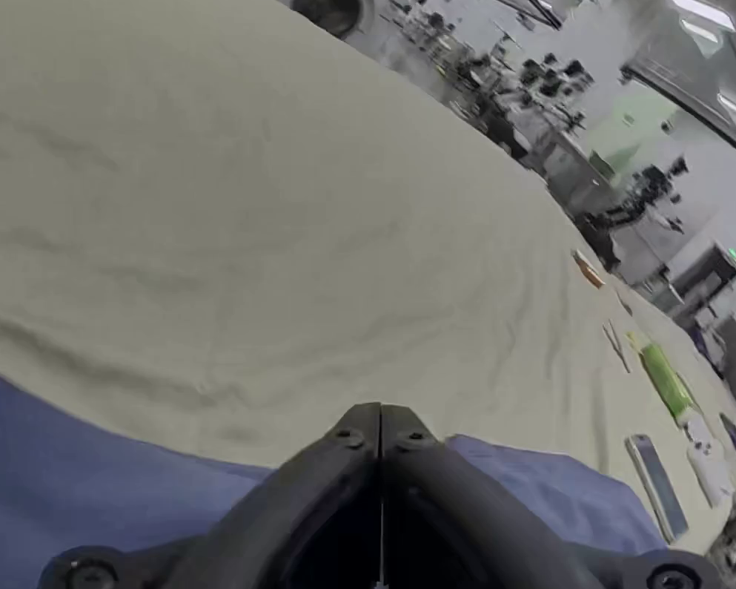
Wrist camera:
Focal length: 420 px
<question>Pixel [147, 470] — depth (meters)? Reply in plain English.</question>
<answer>Pixel [147, 470] sits 0.148 m from the camera.</answer>
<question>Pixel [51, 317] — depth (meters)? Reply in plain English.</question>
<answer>Pixel [51, 317] sits 0.160 m from the camera.</answer>
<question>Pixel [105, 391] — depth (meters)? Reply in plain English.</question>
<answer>Pixel [105, 391] sits 0.162 m from the camera.</answer>
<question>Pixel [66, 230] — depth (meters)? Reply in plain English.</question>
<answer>Pixel [66, 230] sits 0.188 m from the camera.</answer>
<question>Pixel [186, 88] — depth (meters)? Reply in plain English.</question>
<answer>Pixel [186, 88] sits 0.341 m from the camera.</answer>
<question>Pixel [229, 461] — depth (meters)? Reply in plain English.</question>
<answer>Pixel [229, 461] sits 0.183 m from the camera.</answer>
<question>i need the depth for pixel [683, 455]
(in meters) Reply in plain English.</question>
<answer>From the viewpoint of this photo, pixel [683, 455] is 0.550 m away.</answer>
